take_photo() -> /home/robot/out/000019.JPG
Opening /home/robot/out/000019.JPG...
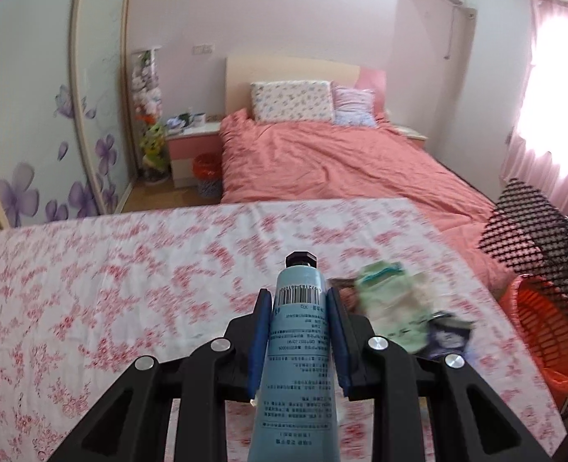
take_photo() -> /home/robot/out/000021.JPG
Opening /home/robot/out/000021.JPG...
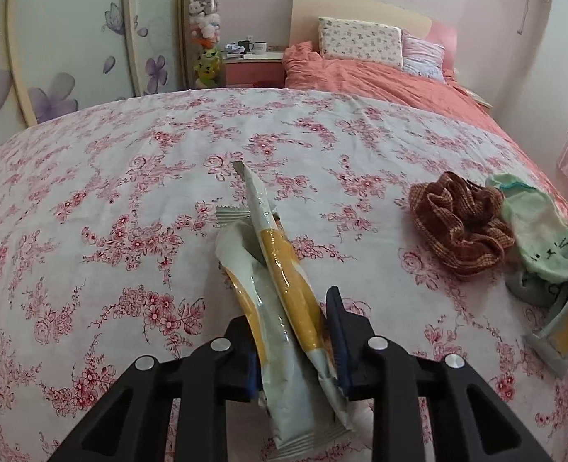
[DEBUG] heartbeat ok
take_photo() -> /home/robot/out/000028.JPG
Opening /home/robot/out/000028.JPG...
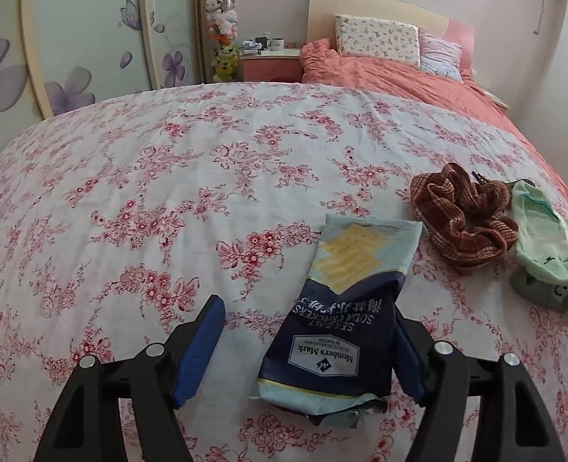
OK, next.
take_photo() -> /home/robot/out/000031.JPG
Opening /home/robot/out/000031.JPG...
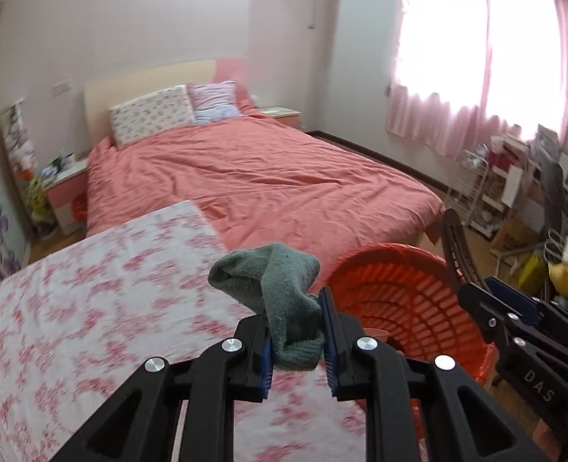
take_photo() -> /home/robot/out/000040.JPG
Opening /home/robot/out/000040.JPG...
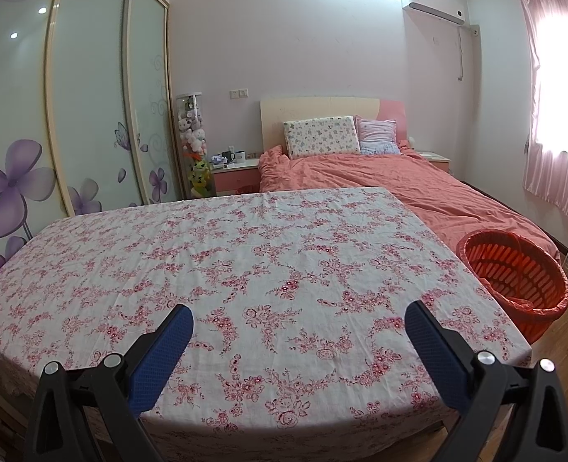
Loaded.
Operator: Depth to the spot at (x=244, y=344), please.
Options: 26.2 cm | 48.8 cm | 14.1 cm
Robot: 26.2 cm
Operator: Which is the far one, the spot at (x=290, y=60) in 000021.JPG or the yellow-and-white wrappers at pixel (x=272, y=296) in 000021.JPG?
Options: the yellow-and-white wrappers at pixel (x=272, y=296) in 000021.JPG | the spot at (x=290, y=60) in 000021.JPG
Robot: the spot at (x=290, y=60) in 000021.JPG
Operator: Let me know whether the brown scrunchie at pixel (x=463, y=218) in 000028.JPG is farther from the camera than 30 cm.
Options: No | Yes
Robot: No
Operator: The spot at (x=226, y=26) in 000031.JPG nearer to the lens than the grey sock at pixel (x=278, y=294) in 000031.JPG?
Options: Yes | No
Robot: No
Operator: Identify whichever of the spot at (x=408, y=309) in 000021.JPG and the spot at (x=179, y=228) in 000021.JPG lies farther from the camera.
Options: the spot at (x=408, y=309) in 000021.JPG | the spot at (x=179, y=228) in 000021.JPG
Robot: the spot at (x=179, y=228) in 000021.JPG
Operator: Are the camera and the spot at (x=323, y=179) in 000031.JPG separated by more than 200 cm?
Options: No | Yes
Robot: No
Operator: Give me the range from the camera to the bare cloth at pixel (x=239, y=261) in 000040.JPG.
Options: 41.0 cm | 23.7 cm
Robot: 41.0 cm
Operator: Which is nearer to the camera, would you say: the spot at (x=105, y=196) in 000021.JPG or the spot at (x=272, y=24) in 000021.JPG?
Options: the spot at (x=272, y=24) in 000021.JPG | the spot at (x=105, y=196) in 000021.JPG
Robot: the spot at (x=105, y=196) in 000021.JPG
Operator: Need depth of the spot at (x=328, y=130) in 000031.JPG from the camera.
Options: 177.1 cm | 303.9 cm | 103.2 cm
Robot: 303.9 cm
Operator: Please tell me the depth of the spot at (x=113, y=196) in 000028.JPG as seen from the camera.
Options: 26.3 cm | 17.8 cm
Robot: 17.8 cm
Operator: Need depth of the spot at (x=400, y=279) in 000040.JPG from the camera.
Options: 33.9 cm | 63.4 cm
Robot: 33.9 cm
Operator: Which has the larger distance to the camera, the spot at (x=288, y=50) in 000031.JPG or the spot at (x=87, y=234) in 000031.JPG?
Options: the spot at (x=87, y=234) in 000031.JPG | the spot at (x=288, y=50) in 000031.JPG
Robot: the spot at (x=288, y=50) in 000031.JPG
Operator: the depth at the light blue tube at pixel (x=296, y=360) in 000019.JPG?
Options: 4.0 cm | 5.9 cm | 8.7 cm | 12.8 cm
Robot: 8.7 cm
